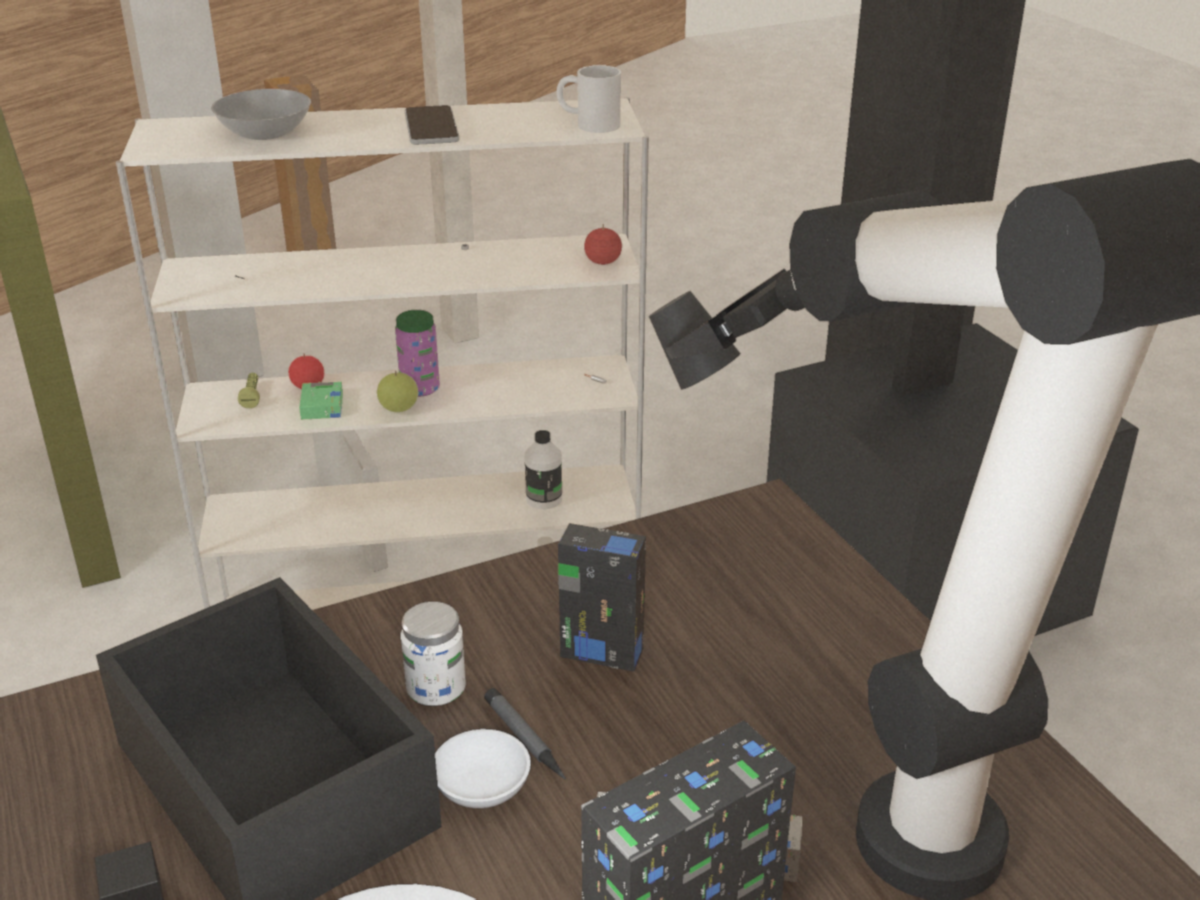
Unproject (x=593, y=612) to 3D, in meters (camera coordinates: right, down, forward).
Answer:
(-0.007, 0.174, 1.473)

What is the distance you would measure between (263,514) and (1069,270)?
196.7cm

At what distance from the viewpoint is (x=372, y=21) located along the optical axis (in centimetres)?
457.8

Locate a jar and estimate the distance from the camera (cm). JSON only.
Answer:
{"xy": [433, 653], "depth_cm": 141.1}

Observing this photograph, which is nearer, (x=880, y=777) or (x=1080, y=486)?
(x=1080, y=486)

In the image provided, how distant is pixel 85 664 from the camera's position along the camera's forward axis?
2.61m

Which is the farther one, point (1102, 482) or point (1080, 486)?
point (1102, 482)

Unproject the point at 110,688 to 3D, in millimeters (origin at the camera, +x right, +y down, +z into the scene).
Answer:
(-478, 233, 1341)

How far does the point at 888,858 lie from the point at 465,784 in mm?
412

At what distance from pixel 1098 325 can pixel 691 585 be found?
83.4cm

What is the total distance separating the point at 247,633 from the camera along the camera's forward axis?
1.44 metres

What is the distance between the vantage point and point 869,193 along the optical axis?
300.1cm

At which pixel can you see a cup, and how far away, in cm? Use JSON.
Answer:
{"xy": [678, 327], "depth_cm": 151.9}

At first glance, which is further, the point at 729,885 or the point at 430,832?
the point at 430,832

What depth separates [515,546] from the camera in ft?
9.59

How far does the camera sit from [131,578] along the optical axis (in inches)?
111.37

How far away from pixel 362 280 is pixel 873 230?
127.9cm

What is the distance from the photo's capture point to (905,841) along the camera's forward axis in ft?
4.12

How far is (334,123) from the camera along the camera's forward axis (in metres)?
2.22
